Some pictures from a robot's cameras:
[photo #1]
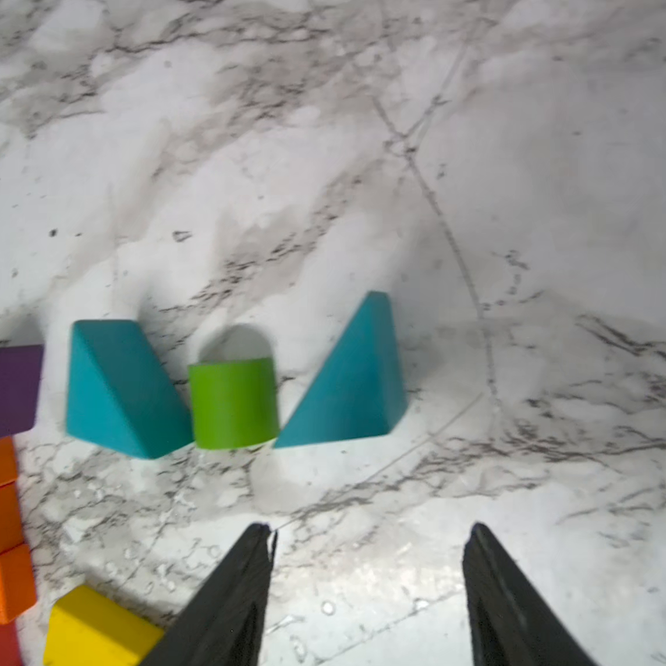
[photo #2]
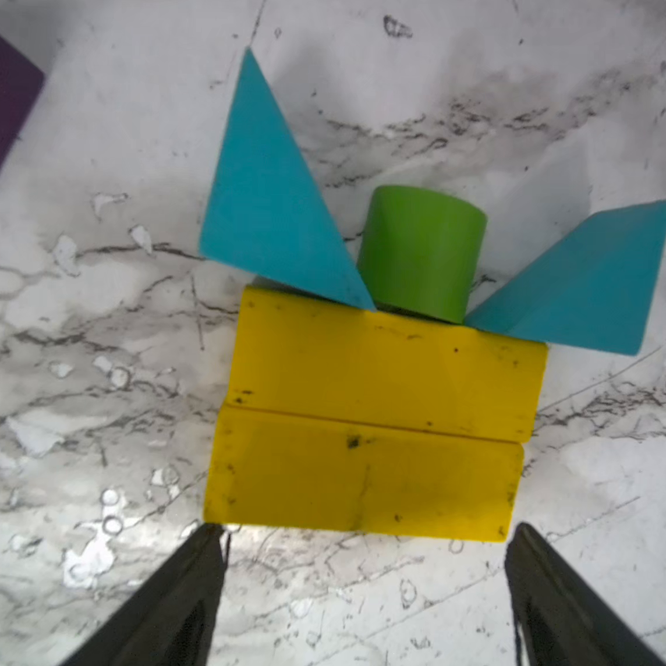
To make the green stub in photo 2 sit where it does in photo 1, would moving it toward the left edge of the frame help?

Yes

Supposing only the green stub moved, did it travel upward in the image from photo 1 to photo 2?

Yes

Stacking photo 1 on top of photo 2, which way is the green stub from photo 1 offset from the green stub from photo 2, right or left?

Left

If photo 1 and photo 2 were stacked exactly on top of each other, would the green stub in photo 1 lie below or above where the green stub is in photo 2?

Below

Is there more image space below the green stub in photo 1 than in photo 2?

No

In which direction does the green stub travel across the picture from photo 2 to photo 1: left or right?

Left

